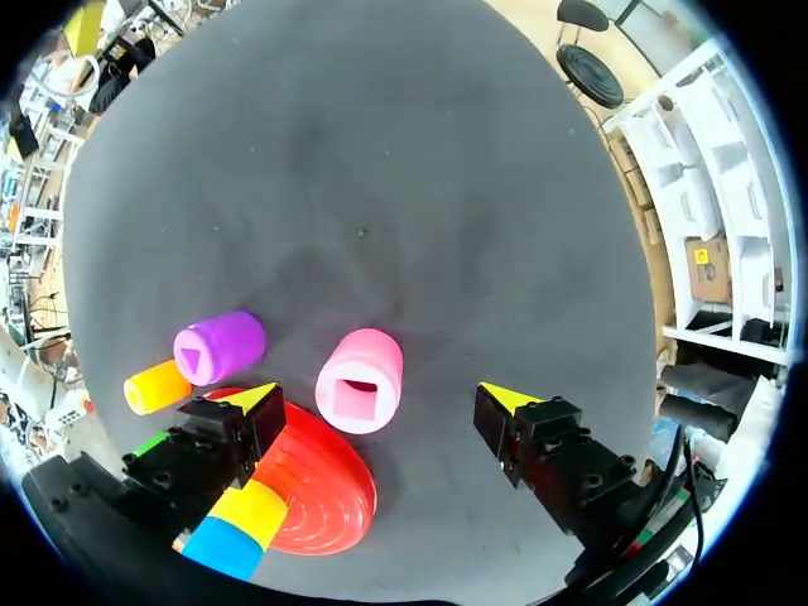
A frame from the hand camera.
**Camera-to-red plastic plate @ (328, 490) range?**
About 5.2 inches

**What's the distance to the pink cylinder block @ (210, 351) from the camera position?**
About 4.1 inches

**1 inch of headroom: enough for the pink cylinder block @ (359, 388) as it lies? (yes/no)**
No

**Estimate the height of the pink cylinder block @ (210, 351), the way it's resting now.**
About 2.0 inches

